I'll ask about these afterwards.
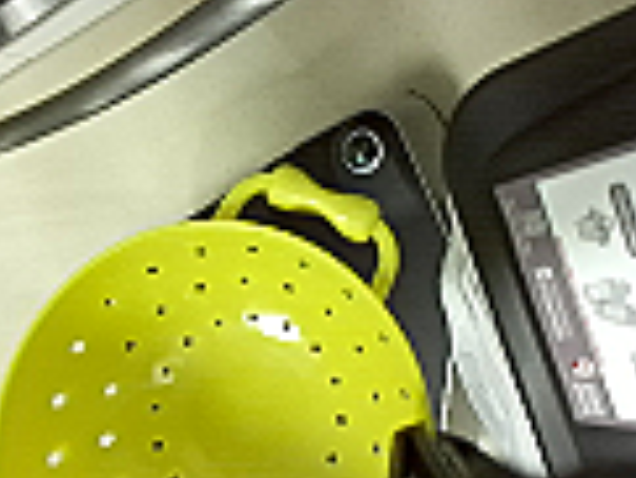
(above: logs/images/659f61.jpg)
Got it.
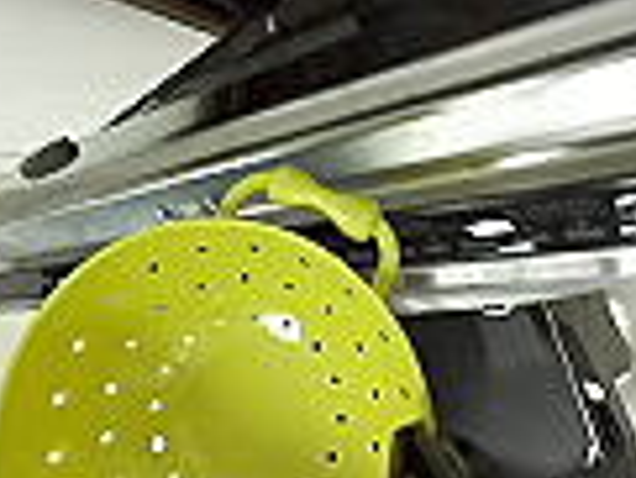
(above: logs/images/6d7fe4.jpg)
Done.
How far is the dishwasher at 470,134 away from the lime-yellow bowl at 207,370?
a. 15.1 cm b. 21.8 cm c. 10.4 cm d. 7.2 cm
a
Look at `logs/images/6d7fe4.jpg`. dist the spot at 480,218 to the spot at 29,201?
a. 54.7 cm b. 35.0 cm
b
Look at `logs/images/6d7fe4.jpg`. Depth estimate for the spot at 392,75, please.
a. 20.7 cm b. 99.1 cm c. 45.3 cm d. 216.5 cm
a
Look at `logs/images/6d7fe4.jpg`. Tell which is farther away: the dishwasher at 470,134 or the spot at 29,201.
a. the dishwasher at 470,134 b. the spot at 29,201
b
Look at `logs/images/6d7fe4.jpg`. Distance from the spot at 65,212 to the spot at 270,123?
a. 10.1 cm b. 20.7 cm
b
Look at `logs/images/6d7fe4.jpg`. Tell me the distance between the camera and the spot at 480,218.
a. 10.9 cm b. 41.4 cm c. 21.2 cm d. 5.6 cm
c
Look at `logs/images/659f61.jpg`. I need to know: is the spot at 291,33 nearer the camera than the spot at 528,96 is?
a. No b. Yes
a
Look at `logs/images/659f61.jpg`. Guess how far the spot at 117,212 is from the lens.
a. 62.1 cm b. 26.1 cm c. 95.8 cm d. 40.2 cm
c
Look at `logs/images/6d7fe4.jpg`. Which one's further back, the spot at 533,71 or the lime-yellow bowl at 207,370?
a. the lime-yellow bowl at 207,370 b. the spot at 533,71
a
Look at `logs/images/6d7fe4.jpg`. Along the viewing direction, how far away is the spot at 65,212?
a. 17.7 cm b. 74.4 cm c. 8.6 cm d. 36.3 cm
d
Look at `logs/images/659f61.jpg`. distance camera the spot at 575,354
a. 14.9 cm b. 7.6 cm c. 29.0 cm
a
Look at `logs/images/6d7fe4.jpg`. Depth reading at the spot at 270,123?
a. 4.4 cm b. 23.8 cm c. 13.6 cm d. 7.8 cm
b
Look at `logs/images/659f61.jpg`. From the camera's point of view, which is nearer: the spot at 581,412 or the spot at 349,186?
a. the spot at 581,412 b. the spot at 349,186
a
